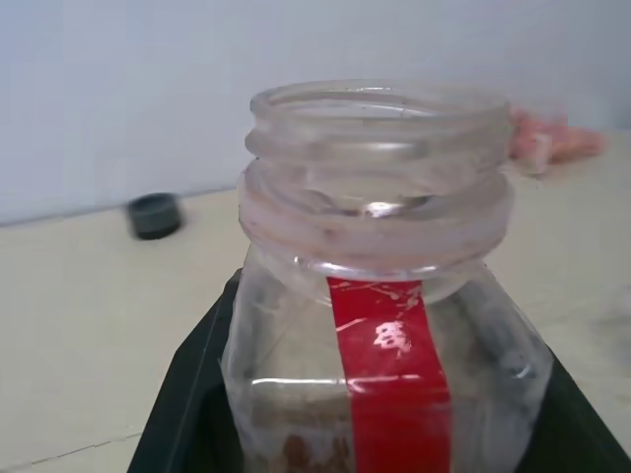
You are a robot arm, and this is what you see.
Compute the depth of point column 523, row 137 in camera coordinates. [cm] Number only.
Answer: 55.6
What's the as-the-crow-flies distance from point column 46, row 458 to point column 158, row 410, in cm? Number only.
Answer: 23.9
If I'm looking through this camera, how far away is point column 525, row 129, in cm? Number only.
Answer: 55.9
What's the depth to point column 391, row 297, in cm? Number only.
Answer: 6.5
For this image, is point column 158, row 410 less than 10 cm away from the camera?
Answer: Yes.
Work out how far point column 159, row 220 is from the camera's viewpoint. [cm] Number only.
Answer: 44.0
